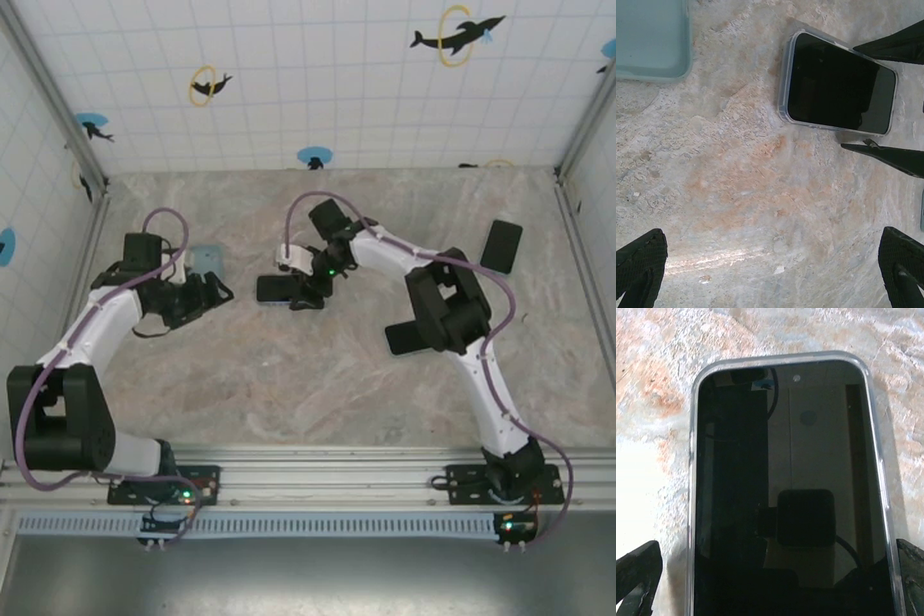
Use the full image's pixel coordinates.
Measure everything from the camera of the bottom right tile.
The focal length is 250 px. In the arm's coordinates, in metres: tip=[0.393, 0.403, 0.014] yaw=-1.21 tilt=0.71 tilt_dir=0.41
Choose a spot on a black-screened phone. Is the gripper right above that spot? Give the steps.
Black-screened phone: pixel (787, 475)
Going straight down, the gripper lands at: (775, 554)
Gap right in the picture ≈ 0.005 m
Gap up in the picture ≈ 0.029 m
Picture right, in the arm's axes = (cos(yaw), sin(yaw)) = (cos(-1.21), sin(-1.21)) = (0.353, -0.936)
Picture up, in the arm's axes = (-sin(yaw), cos(yaw)) = (0.936, 0.353)
Move = gap right × picture right + gap up × picture up = 0.005 × (0.353, -0.936) + 0.029 × (0.936, 0.353) = (0.029, 0.006) m
New position = tip + move = (0.393, 0.403) + (0.029, 0.006) = (0.422, 0.409) m
Distance to move = √(0.029² + 0.006²) = 0.030 m
Lined up (within 0.02 m)? 0.030 ≥ 0.02, so no
